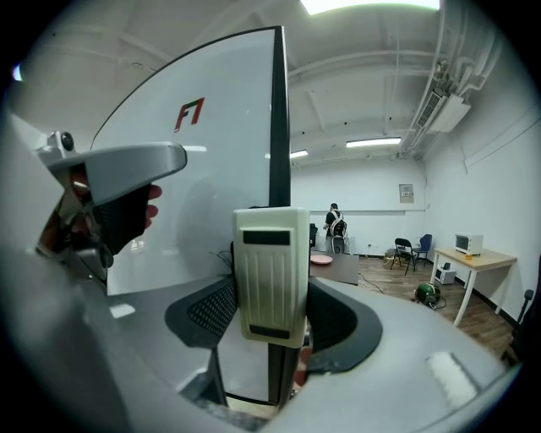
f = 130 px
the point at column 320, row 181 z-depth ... 4.05 m
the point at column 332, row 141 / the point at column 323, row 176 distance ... 1.28 m
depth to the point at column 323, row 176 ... 4.00 m
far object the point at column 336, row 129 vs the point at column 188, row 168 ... the point at column 336, row 129
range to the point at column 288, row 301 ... 0.08 m
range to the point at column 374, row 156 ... 3.02 m
